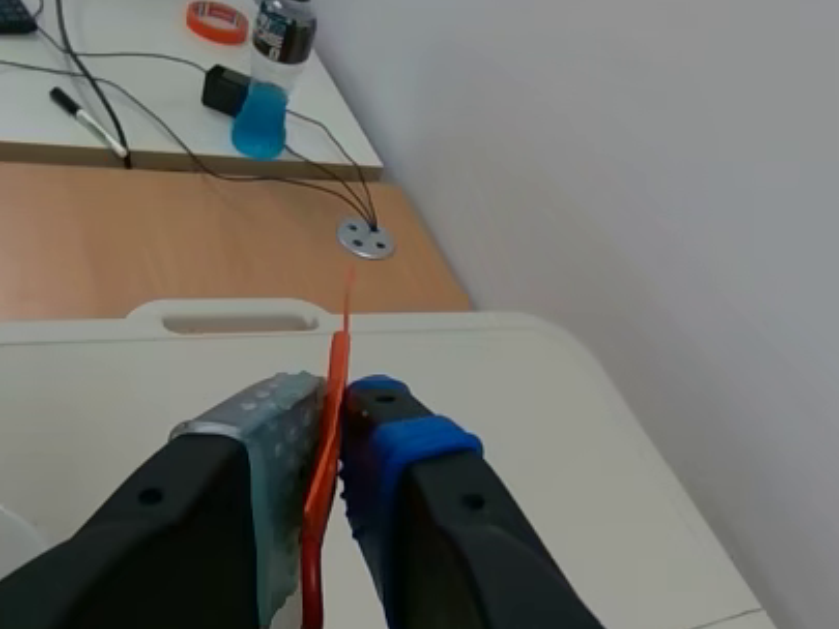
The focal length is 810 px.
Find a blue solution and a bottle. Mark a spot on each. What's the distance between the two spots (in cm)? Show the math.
Blue solution: at (262, 123), depth ≈ 101.6 cm
Bottle: at (284, 30), depth ≈ 91.7 cm
Difference across the image ≈ 8.7 cm
Depth difference = 101.6 - 91.7 = 9.9 cm
Straight-line distance = sqrt(difference across the image^2 + depth difference^2) = sqrt(8.7^2 + 9.9^2) = 13.2 cm
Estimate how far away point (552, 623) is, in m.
0.07
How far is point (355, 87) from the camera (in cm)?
120.5
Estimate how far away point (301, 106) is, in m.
1.14
